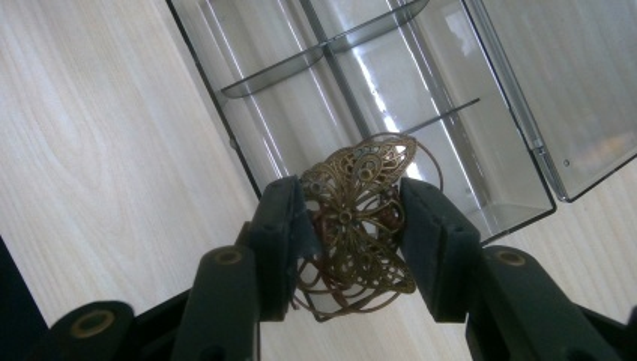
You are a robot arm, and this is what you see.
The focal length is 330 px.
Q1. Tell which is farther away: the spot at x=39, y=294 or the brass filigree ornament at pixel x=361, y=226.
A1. spot at x=39, y=294

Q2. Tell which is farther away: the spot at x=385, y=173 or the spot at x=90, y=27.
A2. spot at x=90, y=27

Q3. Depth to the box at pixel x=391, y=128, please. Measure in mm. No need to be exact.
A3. 193

